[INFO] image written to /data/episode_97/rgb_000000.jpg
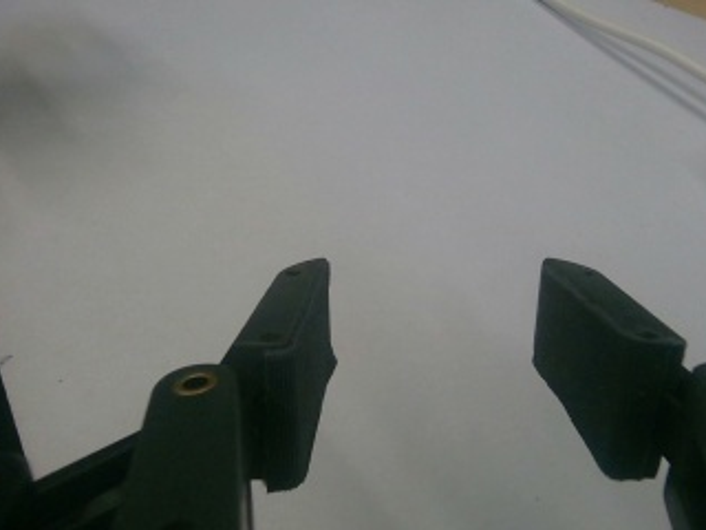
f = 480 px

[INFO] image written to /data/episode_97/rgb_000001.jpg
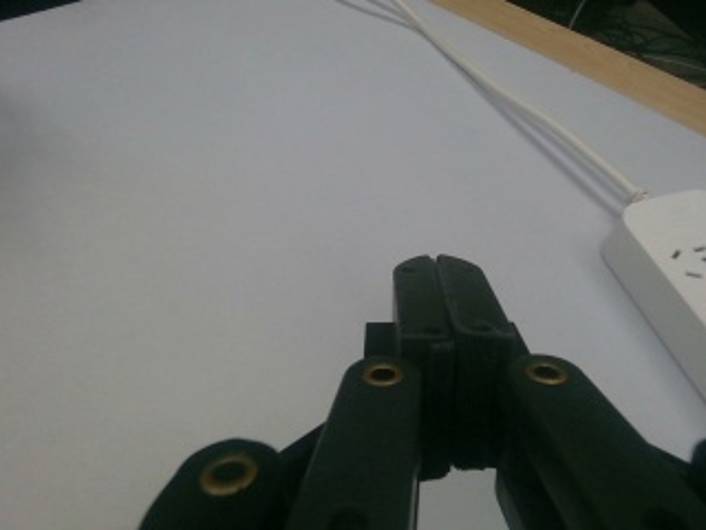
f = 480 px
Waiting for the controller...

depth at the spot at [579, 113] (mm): 350
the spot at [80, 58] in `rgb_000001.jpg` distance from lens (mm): 417
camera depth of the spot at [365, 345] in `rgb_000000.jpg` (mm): 201
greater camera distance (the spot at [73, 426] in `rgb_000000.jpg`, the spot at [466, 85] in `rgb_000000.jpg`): spot at [466, 85] in `rgb_000000.jpg`
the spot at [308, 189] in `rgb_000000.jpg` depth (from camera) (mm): 264
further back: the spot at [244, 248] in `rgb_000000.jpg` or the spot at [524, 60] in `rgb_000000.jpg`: spot at [524, 60] in `rgb_000000.jpg`
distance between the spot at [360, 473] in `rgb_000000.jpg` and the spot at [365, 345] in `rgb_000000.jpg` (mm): 51
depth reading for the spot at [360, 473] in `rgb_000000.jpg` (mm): 169
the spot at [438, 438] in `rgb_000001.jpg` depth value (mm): 78
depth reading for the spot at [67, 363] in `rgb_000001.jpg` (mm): 242
